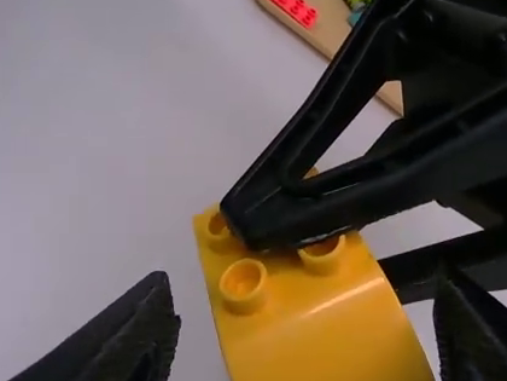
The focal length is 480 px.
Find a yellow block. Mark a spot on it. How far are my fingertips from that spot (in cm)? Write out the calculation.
Where the fingertips would meet: pixel (305, 296), depth ~ 9.5 cm
Yellow block: pixel (325, 347), depth ~ 7.9 cm
Ahead = object depth - fingertip depth = 7.9 - 9.5 = -1.6 cm
Right of the fingertips ~ 0.3 cm
Down from the fingertips ~ 0.3 cm
Total distance = sqrt(ahead**2 + right**2 + down**2) = sqrt((-1.6)**2 + 0.3**2 + 0.3**2) = 1.7 cm
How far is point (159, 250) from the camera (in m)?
0.300
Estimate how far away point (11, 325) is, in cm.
23.7
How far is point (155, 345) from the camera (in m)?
0.084
